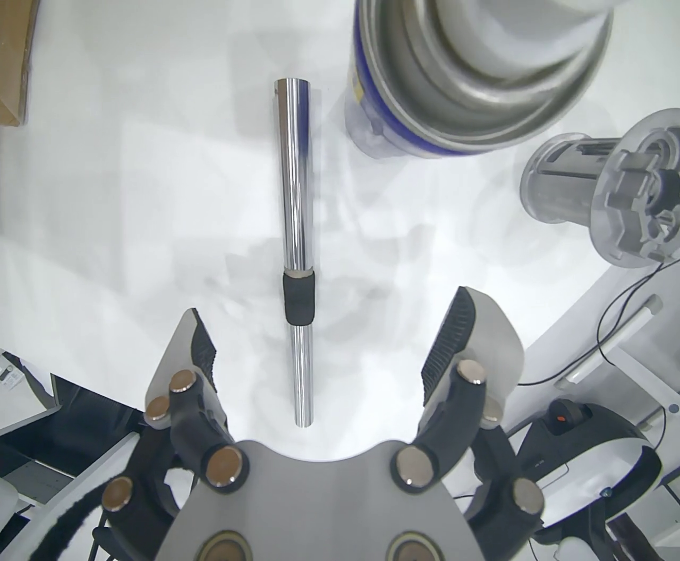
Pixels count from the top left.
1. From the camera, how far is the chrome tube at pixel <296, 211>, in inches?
5.3 in
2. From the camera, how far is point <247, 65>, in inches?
4.5 in
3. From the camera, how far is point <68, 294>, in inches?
6.9 in
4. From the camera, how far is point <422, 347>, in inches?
7.2 in
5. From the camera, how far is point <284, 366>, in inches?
7.7 in
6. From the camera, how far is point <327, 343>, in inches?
7.3 in
